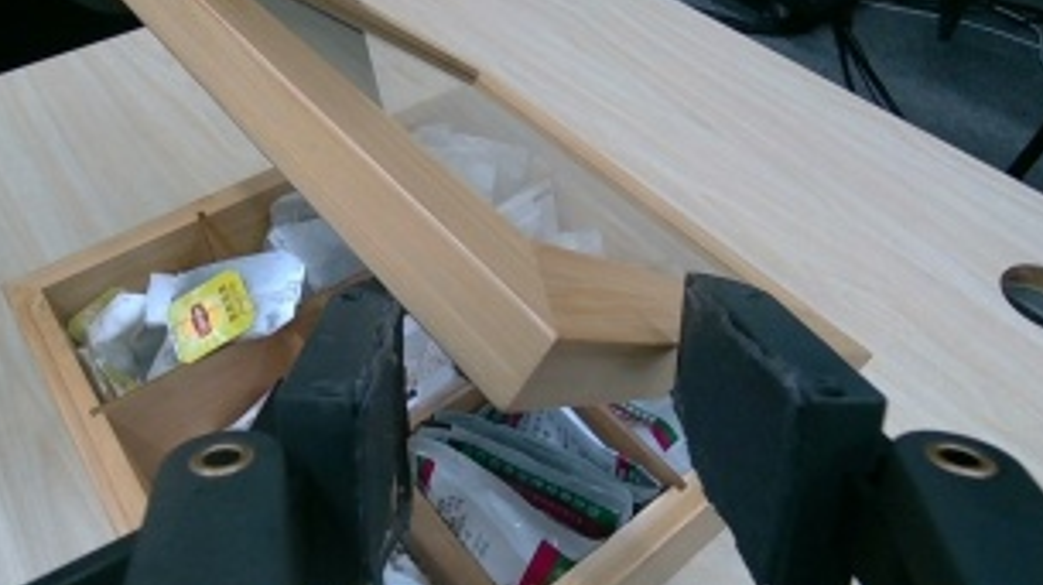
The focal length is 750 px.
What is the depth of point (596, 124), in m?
0.487
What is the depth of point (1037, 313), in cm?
39.8
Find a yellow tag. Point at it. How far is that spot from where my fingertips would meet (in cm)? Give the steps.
Where the fingertips would meet: pixel (535, 322), depth: about 11.2 cm
Yellow tag: pixel (213, 313), depth: about 27.0 cm
Ahead = object depth - fingertip depth = 27.0 - 11.2 = 15.8 cm
Right of the fingertips: about -10.5 cm
Down from the fingertips: about 0.6 cm
Distance = sqrt(ahead^2 + right^2 + down^2) = sqrt(15.8^2 + (-10.5)^2 + 0.6^2) = 19.0 cm
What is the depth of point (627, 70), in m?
0.532
